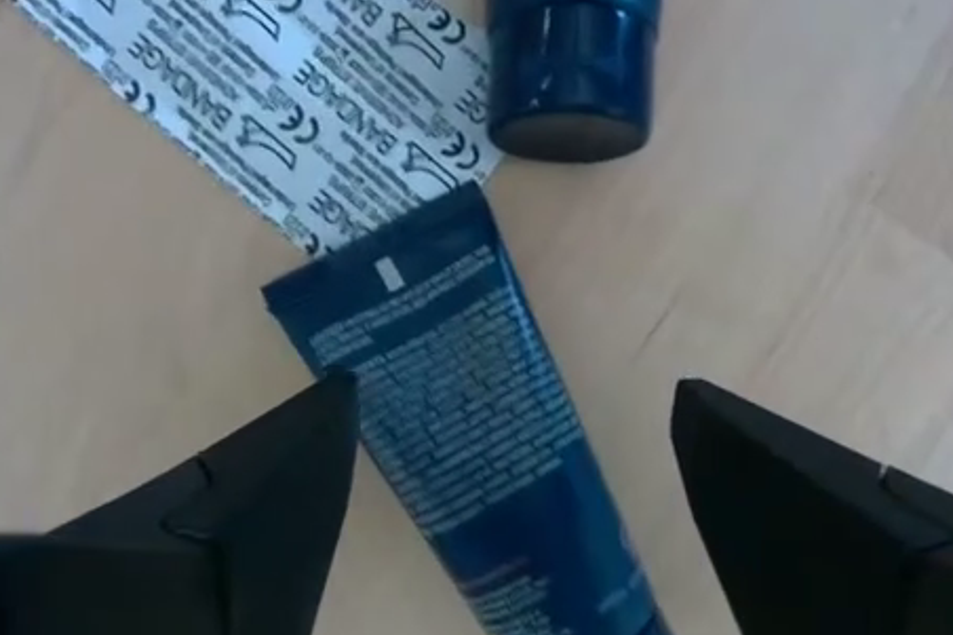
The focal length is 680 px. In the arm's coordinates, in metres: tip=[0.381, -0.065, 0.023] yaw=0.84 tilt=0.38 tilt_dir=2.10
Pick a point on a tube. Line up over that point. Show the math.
Tube: at (405, 311)
Going straight down, the gripper lands at: (501, 394)
Error right in the image ≈ -0.016 m
Error up in the image ≈ 0.015 m
Image right, in the arm's axes = (cos(yaw), sin(yaw)) = (cos(0.84), sin(0.84)) = (0.667, 0.745)
Image up, in the arm's axes = (-sin(yaw), cos(yaw)) = (-0.745, 0.667)
Move = error right * image right + error up * image up = -0.016 * (0.667, 0.745) + 0.015 * (-0.745, 0.667) = (-0.022, -0.002) m
New position = tip + move = (0.381, -0.065) + (-0.022, -0.002) = (0.359, -0.067) m
Length of the move = sqrt((-0.022)^2 + (-0.002)^2) = 0.022 m
Lined up to begin with (within 0.02 m)? 0.022 >= 0.02, so no
